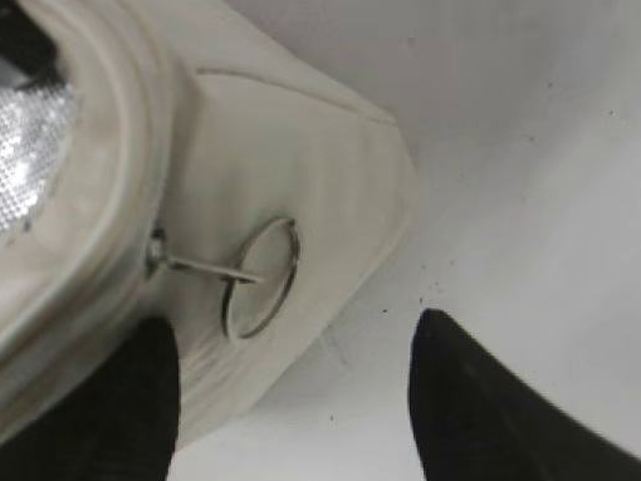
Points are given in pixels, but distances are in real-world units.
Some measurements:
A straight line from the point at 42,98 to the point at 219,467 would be 0.156 m long.
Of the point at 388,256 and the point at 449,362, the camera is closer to the point at 449,362.
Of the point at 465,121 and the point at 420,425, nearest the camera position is the point at 420,425.
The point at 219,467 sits 0.214 m from the camera.
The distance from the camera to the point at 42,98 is 0.095 m.
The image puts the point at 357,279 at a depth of 0.195 m.
